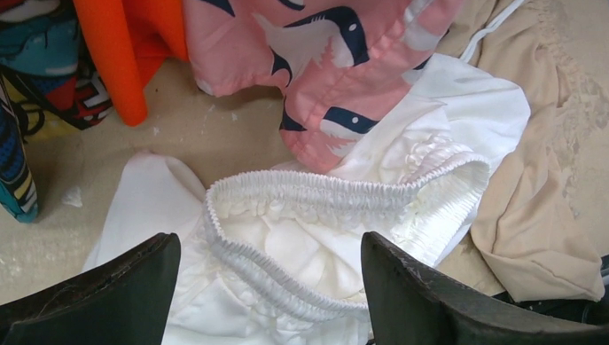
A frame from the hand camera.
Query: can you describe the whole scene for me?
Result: several pieces of clothing or fabric are spread out on a tan surface. a white garment with a stretchy gathered edge is in the middle, with a pink patterned cloth above it, a beige one on the right, and orange and multicolored fabric at the upper left. two dark gripper fingers poke in from the bottom.
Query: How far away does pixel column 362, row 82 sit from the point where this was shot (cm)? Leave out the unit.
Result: 23
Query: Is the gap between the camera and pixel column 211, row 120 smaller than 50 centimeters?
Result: yes
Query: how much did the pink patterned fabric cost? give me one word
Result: unknown
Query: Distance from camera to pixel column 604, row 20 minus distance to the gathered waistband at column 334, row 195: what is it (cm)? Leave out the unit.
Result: 34
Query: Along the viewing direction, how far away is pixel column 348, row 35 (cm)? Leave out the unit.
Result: 23
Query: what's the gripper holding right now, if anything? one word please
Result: nothing
